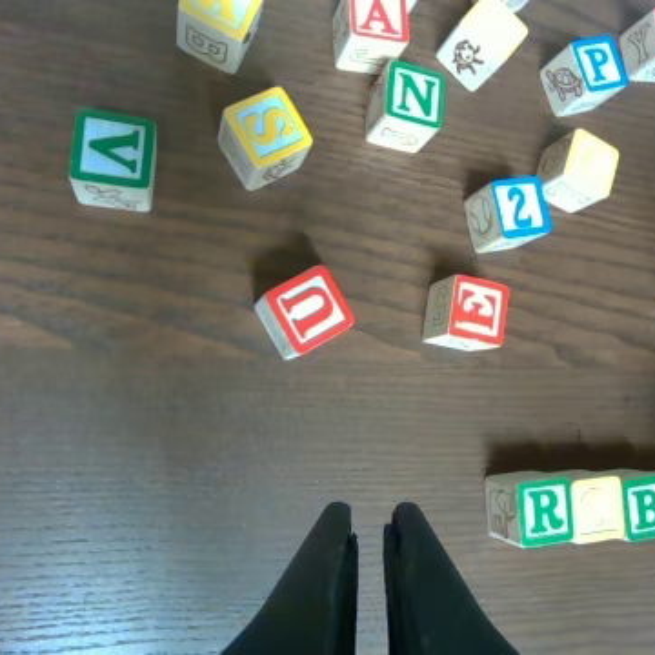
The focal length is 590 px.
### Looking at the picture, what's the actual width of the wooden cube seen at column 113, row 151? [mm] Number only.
31

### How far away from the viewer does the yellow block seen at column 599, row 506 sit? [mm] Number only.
287

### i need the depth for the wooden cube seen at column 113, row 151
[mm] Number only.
233

